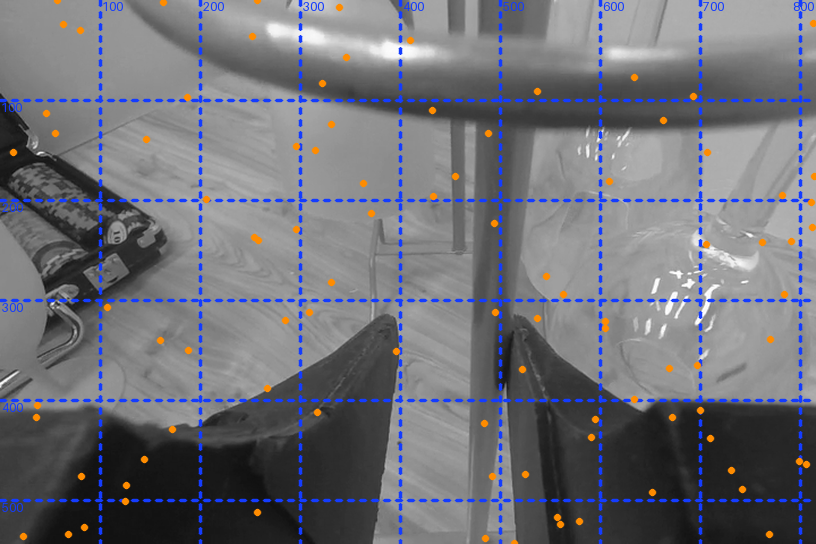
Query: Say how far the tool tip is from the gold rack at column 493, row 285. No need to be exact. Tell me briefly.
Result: Measured from the fingertips, the gold rack at column 493, row 285 is 2 inches away.
